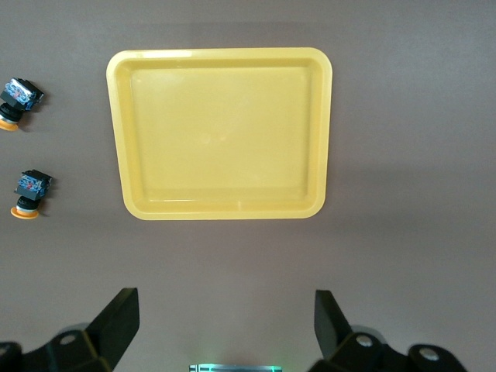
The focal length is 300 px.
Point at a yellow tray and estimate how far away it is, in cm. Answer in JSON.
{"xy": [221, 129], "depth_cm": 48.9}
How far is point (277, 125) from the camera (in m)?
0.49
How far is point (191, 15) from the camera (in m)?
0.44
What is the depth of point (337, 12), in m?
0.44
